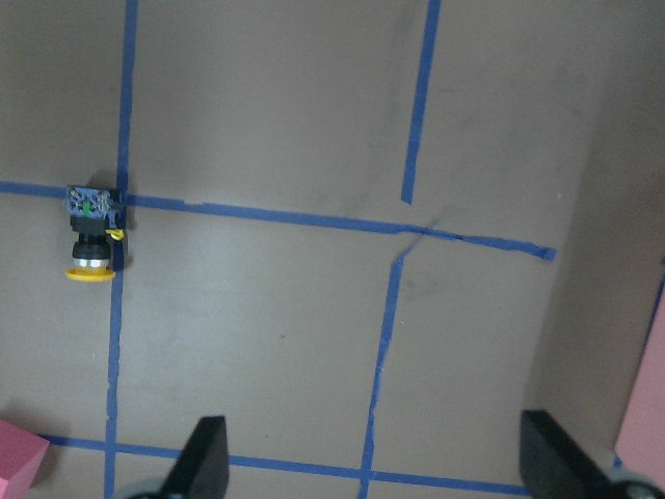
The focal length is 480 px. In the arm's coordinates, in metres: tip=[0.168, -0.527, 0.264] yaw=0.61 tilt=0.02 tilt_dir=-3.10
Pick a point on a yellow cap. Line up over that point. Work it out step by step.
Yellow cap: at (86, 274)
Going straight down, the gripper lands at: (353, 284)
Gap right in the image: about -0.217 m
Gap up in the image: about 0.019 m
Image right, in the arm's axes = (cos(yaw), sin(yaw)) = (cos(0.61), sin(0.61)) = (0.820, 0.573)
Image up, in the arm's axes = (-sin(yaw), cos(yaw)) = (-0.573, 0.820)
Move = gap right * image right + gap up * image up = -0.217 * (0.820, 0.573) + 0.019 * (-0.573, 0.820) = (-0.189, -0.109) m
New position = tip + move = (0.168, -0.527) + (-0.189, -0.109) = (-0.021, -0.636) m
Length of the move = sqrt((-0.189)^2 + (-0.109)^2) = 0.218 m
Already lined up (within 0.02 m)? 0.218 >= 0.02, so no
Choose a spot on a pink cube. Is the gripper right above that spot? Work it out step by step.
Pink cube: at (22, 447)
Going straight down, the gripper lands at: (353, 284)
Gap right in the image: about -0.305 m
Gap up in the image: about -0.143 m
Image right, in the arm's axes = (cos(yaw), sin(yaw)) = (cos(0.61), sin(0.61)) = (0.820, 0.573)
Image up, in the arm's axes = (-sin(yaw), cos(yaw)) = (-0.573, 0.820)
Move = gap right * image right + gap up * image up = -0.305 * (0.820, 0.573) + (-0.143) * (-0.573, 0.820) = (-0.168, -0.292) m
New position = tip + move = (0.168, -0.527) + (-0.168, -0.292) = (0.000, -0.819) m
Length of the move = sqrt((-0.168)^2 + (-0.292)^2) = 0.337 m
Lined up (within 0.02 m)? 0.337 >= 0.02, so no
